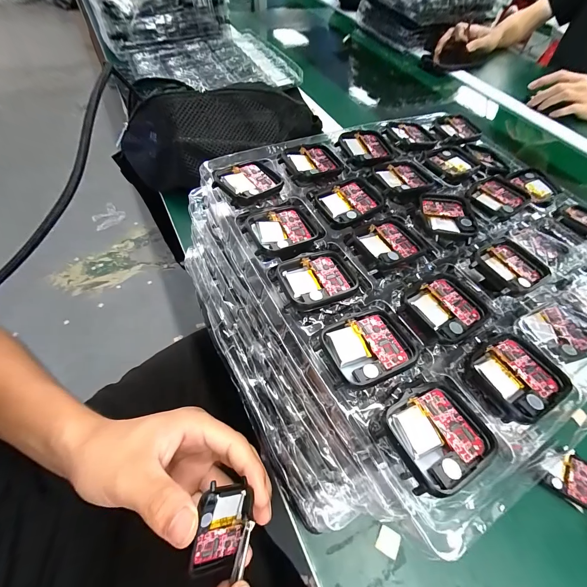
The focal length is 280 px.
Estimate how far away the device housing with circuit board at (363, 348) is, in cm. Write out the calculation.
Endpoints: (337, 370), (406, 335)
Physical size ≈ 4.1 cm
Apparent size = √((406 - 337)² + (370 - 335)²) = 77 px
Depth = focal length × physical size / apparent size = 280 × 4.1 / 77 = 14.9 cm
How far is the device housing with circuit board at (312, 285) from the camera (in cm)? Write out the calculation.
Endpoints: (284, 292), (349, 268)
Physical size ≈ 4.2 cm
Apparent size = √((349 - 284)² + (292 - 268)²) = 69 px
Depth = focal length × physical size / apparent size = 280 × 4.2 / 69 = 17.0 cm
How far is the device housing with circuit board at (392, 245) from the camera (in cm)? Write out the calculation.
Endpoints: (372, 222), (413, 265)
Physical size ≈ 4.0 cm
Apparent size = √((413 - 372)² + (265 - 222)²) = 59 px
Depth = focal length × physical size / apparent size = 280 × 4.0 / 59 = 19.0 cm
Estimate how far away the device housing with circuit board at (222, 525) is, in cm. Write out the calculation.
Endpoints: (238, 482), (223, 579)
Physical size ≈ 6.0 cm
Apparent size = √((238 - 223)² + (579 - 482)²) = 98 px
Depth = focal length × physical size / apparent size = 280 × 6.0 / 98 = 17.1 cm
